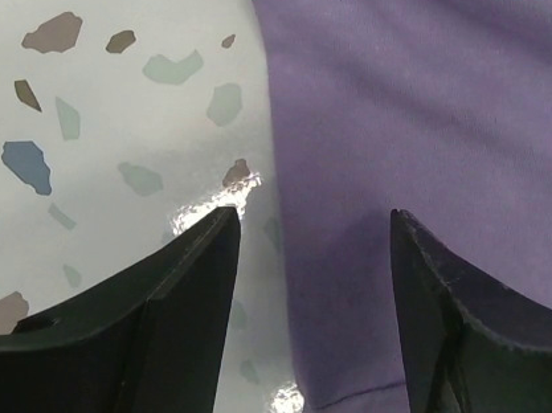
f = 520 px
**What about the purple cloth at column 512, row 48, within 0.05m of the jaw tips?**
no

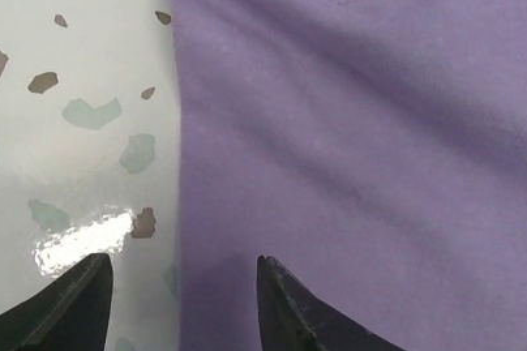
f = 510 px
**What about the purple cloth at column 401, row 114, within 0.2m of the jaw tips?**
yes

